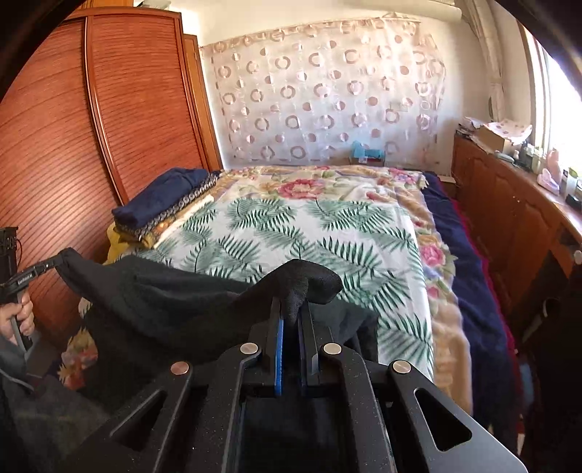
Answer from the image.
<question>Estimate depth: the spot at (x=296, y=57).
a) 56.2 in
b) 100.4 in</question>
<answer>a)</answer>
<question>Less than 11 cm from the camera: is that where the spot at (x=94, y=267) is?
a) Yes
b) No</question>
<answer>b)</answer>
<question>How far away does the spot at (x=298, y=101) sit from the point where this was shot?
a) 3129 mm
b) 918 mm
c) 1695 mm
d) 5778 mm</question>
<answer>c)</answer>
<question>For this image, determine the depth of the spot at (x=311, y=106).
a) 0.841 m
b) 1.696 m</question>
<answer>b)</answer>
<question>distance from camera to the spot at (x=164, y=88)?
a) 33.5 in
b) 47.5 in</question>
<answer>a)</answer>
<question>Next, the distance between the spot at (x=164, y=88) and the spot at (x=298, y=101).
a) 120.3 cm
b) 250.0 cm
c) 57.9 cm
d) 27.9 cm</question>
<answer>a)</answer>
